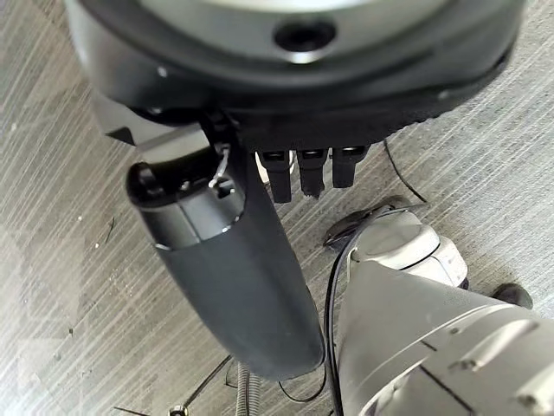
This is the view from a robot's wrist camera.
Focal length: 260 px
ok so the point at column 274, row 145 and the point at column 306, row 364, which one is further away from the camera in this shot I'd go with the point at column 306, row 364.
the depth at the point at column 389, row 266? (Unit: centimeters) Around 32.1 centimeters.
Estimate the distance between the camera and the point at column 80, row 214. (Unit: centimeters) Around 77.1 centimeters.
